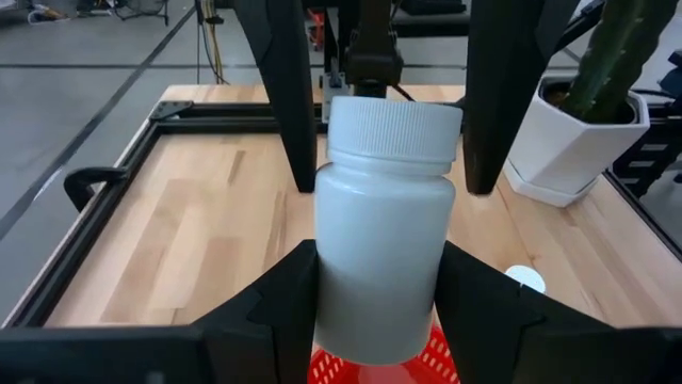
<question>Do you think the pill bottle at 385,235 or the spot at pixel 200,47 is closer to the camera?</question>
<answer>pill bottle at 385,235</answer>
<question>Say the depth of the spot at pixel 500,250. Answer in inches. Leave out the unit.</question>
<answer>16.9</answer>
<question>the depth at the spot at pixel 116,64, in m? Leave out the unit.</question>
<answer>2.771</answer>
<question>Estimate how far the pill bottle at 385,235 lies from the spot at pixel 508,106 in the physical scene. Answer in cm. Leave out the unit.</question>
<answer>4.6</answer>
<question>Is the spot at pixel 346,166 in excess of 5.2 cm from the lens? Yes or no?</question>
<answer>yes</answer>
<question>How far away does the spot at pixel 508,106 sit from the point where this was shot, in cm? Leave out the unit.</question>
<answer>8.7</answer>
